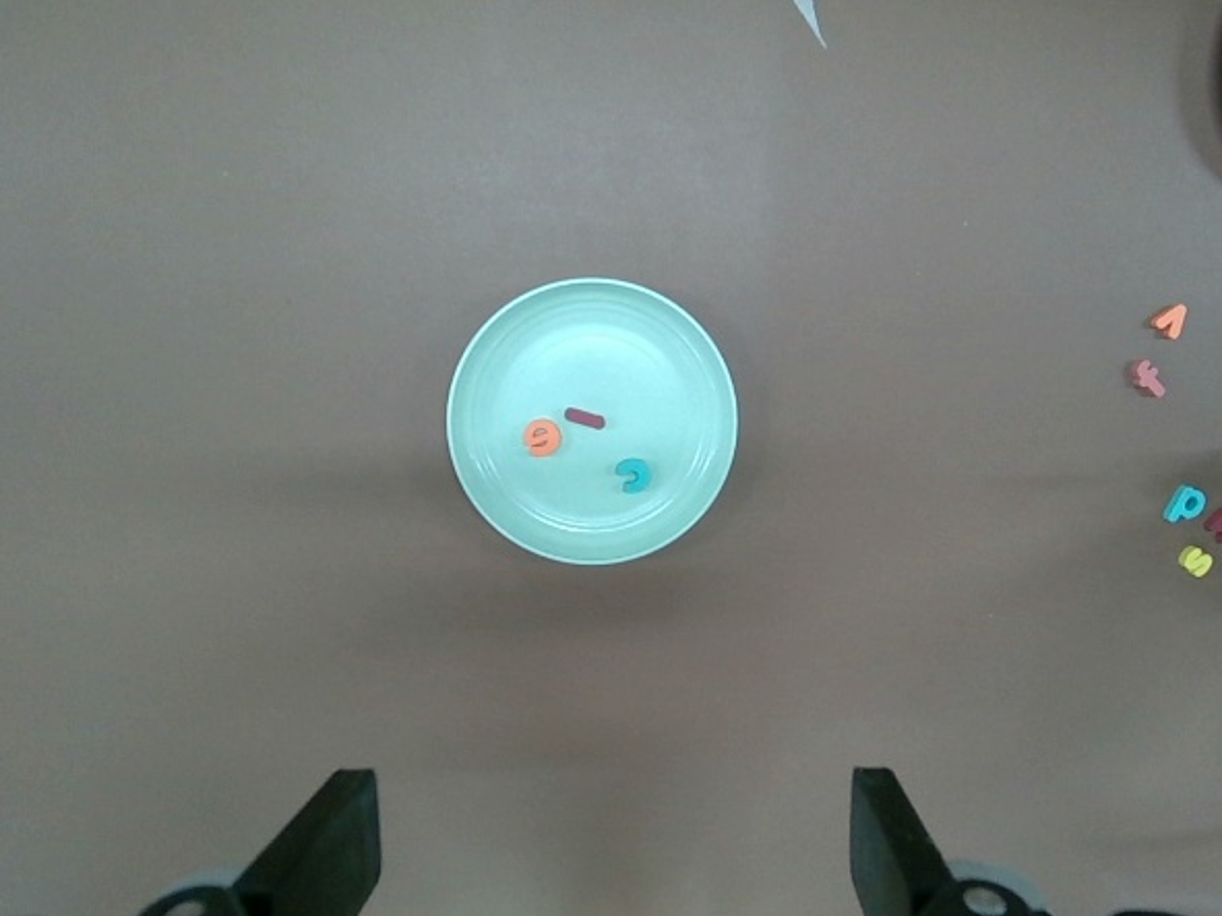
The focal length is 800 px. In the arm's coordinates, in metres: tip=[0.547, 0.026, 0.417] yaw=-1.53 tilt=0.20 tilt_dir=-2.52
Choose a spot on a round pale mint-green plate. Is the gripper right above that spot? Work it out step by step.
Round pale mint-green plate: pixel (613, 350)
Going straight down, the gripper lands at: (586, 423)
Offset right in the picture ≈ 0.021 m
Offset up in the picture ≈ 0.049 m
Picture right, in the arm's axes = (cos(yaw), sin(yaw)) = (cos(-1.53), sin(-1.53)) = (0.041, -0.999)
Picture up, in the arm's axes = (-sin(yaw), cos(yaw)) = (0.999, 0.041)
Move = offset right · picture right + offset up · picture up = 0.021 · (0.041, -0.999) + 0.049 · (0.999, 0.041) = (0.050, -0.019) m
Goal = tip + move = (0.547, 0.026) + (0.050, -0.019) = (0.597, 0.007) m
Distance to move = √(0.050² + (-0.019)²) = 0.053 m
Lined up (within 0.02 m)? 0.053 ≥ 0.02, so no
